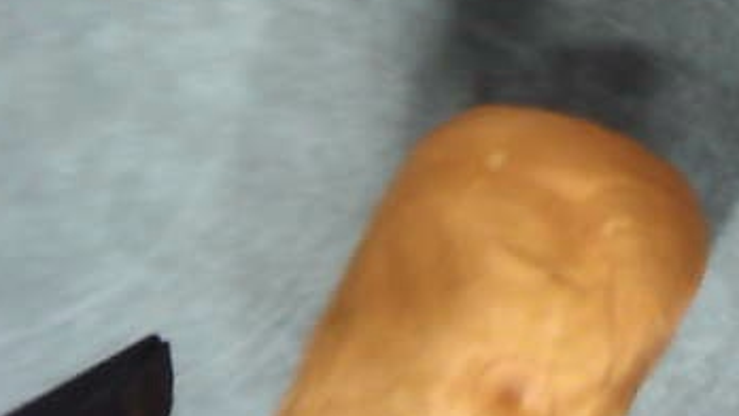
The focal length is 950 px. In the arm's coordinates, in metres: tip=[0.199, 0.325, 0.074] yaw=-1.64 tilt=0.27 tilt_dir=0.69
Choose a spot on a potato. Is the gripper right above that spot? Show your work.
Potato: pixel (480, 361)
Where the gripper would land: (508, 364)
Offset right in the image ≈ -0.003 m
Offset up in the image ≈ 0.000 m
Image right, in the arm's axes = (cos(yaw), sin(yaw)) = (cos(-1.64), sin(-1.64)) = (-0.069, -0.998)
Image up, in the arm's axes = (-sin(yaw), cos(yaw)) = (0.998, -0.069)
Move = offset right × image right + offset up × image up = -0.003 × (-0.069, -0.998) + 0.000 × (0.998, -0.069) = (0.000, 0.003) m
Goal = tip + move = (0.199, 0.325) + (0.000, 0.003) = (0.199, 0.328) m
Length of the move = √(0.000² + 0.003²) = 0.003 m
Lined up (within 0.02 m)? 0.003 < 0.02, so yes
